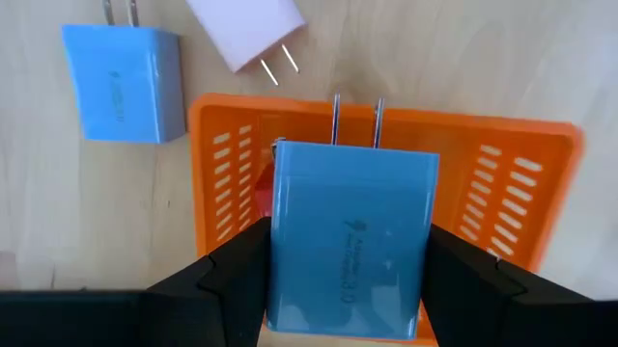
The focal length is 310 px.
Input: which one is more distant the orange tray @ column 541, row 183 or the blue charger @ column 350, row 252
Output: the orange tray
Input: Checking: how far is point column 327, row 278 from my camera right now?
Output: 8.8 cm
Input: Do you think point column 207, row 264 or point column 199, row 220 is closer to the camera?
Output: point column 207, row 264
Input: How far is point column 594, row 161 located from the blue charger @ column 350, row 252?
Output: 17.9 cm
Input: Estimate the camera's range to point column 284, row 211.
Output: 8.7 cm
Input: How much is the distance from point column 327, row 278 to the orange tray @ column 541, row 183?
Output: 10.6 cm
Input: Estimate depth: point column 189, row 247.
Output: 20.6 cm
